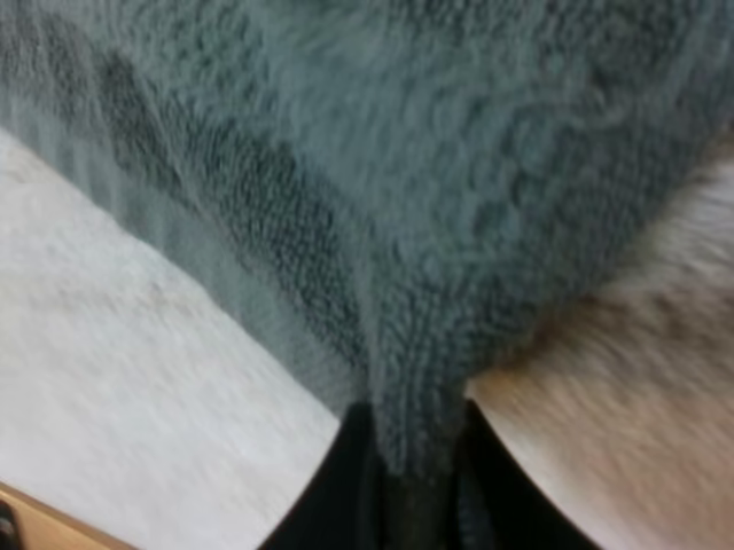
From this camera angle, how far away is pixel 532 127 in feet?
0.321

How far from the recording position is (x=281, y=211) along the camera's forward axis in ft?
0.451

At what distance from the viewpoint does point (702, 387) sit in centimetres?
9.9

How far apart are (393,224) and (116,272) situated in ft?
0.328

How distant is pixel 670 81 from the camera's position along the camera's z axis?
0.089 metres

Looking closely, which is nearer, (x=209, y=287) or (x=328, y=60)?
(x=328, y=60)

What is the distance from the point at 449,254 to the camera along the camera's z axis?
0.347 ft

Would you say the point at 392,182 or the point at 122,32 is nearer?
the point at 392,182

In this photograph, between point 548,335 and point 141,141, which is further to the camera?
point 141,141

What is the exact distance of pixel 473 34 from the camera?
0.333 ft

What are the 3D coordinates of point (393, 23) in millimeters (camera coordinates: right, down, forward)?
(3, -41, 109)

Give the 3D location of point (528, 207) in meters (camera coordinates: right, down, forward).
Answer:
(0.022, -0.011, 0.101)

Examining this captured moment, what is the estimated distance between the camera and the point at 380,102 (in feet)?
0.372

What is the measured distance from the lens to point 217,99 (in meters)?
0.139

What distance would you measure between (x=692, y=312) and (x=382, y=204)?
49 millimetres

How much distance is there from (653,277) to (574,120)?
0.025m

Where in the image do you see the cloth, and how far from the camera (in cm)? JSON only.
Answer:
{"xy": [436, 172], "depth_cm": 10.8}
